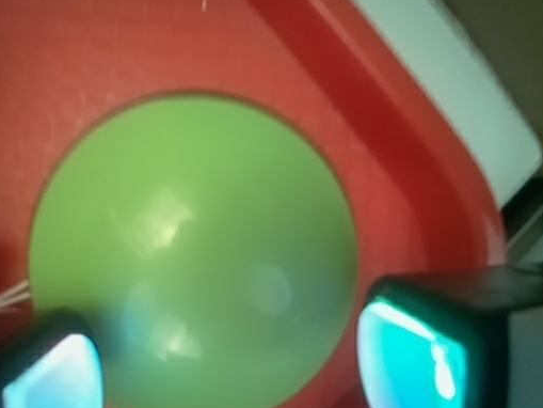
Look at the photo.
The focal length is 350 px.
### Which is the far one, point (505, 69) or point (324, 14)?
point (505, 69)

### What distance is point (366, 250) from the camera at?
4.4 inches

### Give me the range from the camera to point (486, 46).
4.5 inches

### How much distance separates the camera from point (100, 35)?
3.7 inches

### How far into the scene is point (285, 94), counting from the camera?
4.1 inches

